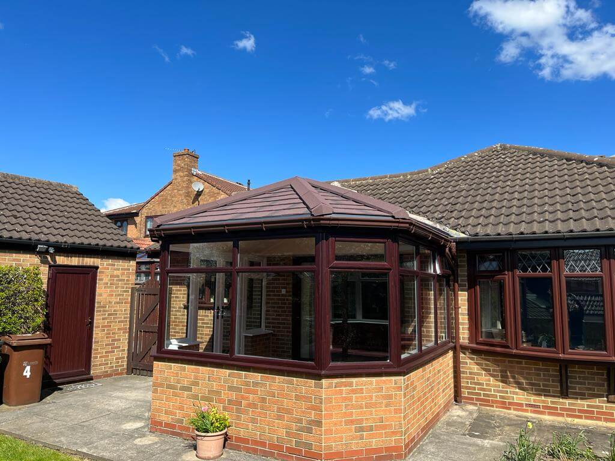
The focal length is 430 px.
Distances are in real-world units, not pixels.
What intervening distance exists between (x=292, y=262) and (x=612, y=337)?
5474 mm

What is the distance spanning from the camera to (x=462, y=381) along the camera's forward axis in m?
7.57

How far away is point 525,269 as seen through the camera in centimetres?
710

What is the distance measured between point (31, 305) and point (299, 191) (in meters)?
5.36

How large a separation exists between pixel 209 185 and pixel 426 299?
18381 mm

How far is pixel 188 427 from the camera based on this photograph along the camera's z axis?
5750 mm

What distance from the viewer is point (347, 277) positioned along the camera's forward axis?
8633mm

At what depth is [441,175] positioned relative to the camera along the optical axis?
10898mm

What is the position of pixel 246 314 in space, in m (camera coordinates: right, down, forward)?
(-1.24, 1.70, 8.74)

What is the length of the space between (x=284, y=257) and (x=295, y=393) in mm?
3897

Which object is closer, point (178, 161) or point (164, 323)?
point (164, 323)

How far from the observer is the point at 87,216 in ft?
33.9

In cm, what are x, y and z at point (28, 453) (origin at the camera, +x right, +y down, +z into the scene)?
(-336, 269, 519)

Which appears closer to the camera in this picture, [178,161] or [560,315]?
[560,315]

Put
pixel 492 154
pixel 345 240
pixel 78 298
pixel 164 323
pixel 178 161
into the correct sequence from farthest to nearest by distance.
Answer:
1. pixel 178 161
2. pixel 492 154
3. pixel 78 298
4. pixel 164 323
5. pixel 345 240

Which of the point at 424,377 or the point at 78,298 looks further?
the point at 78,298

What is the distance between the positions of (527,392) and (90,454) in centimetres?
645

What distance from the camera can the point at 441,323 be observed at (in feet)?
24.2

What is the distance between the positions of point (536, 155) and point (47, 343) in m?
11.0

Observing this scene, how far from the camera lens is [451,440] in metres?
5.73

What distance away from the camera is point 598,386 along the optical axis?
21.5ft

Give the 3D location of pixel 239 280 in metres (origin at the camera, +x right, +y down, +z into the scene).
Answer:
(-0.95, 0.69, 6.03)

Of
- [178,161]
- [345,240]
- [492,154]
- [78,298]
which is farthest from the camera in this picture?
[178,161]
